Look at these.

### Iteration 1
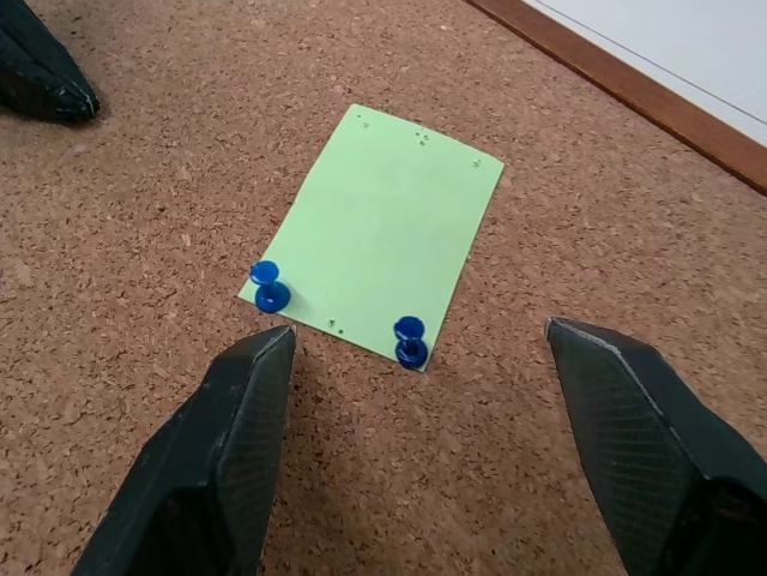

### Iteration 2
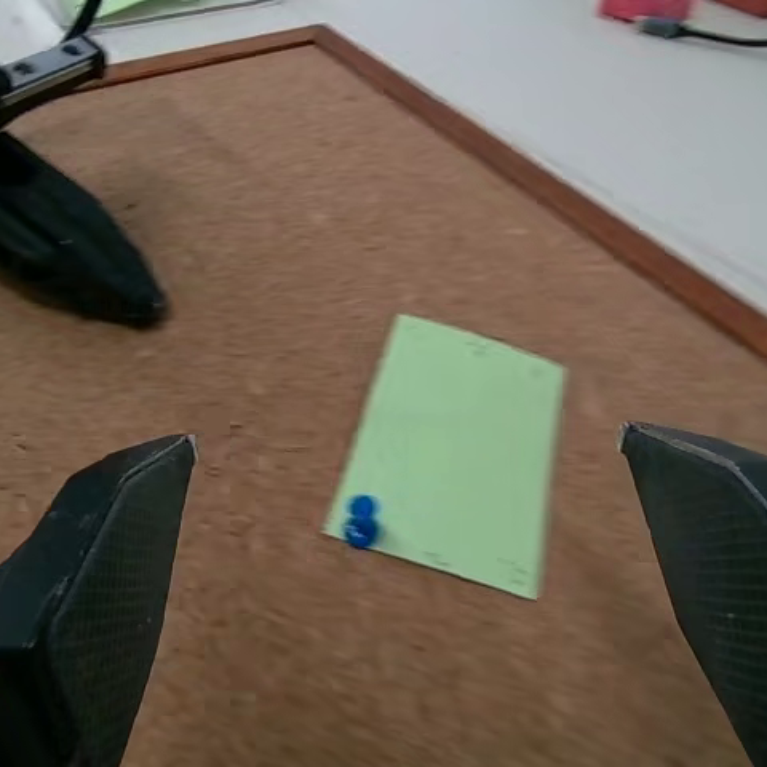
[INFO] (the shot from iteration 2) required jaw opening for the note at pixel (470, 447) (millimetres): 51
